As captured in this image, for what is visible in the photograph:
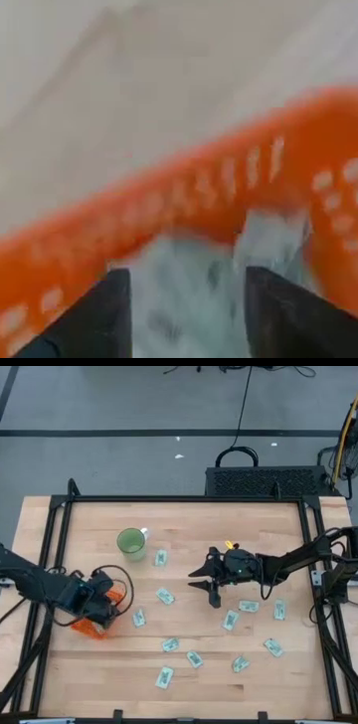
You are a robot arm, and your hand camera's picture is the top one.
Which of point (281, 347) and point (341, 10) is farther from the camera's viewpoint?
point (341, 10)

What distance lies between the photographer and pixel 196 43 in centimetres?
17.9

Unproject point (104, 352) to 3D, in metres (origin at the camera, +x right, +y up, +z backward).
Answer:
(-0.010, -0.024, -0.068)

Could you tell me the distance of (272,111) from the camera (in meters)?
0.18

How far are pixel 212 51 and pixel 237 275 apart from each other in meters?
0.08

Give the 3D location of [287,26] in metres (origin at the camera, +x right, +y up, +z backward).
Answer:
(0.036, 0.052, -0.178)

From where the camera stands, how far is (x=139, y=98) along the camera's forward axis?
0.18m

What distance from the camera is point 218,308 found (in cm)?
16.1

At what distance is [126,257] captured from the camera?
16.6 cm

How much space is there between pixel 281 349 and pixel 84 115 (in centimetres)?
11.9

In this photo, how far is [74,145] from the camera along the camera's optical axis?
0.18 metres

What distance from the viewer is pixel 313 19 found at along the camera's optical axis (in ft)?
0.58

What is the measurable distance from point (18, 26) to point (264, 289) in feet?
0.45

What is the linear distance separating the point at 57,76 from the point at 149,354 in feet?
0.33

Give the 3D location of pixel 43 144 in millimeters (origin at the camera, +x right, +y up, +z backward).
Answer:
(-49, 12, -181)

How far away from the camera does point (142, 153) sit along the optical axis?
7.04 inches

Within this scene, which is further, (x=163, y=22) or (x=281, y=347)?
(x=163, y=22)

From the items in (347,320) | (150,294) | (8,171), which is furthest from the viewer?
(8,171)

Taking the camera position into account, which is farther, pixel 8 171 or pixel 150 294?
pixel 8 171

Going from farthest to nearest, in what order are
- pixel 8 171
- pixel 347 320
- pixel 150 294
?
pixel 8 171, pixel 150 294, pixel 347 320

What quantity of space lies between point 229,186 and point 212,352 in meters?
0.05

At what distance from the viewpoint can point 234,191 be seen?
0.530 ft
